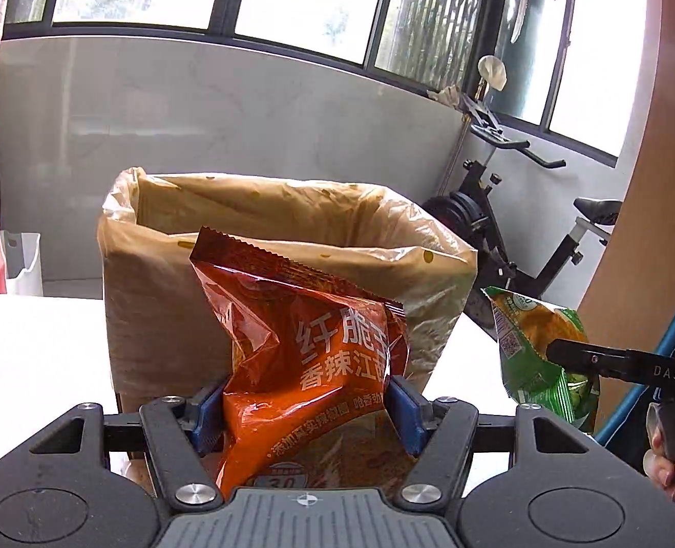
Q1. how far away is the orange snack bag seen at [310, 358] from the camera in this shot
I need it in millimetres.
A1. 123 millimeters.

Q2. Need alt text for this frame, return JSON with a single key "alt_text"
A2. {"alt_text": "A robot gripper holds a shiny snack packet in front of a lined bin, with an exercise bike by the windows behind."}

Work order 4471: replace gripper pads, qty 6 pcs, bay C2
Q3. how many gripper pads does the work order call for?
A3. 6 pcs

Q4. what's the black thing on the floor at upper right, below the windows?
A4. It's an exercise bike.

Q5. Who's closer to the camera, the brownish plastic bag seen at [263, 200] or the point seen at [162, 313]?
A5. The point seen at [162, 313].

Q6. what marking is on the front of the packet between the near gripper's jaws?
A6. It has Chinese characters printed in a light colour.

Q7. Pixel [55, 341] is how far from the camera? I need it in millimetres.
A7. 386 millimeters.

Q8. Tell me whether pixel [501, 251] is closer to the camera than pixel [262, 467].
A8. No.

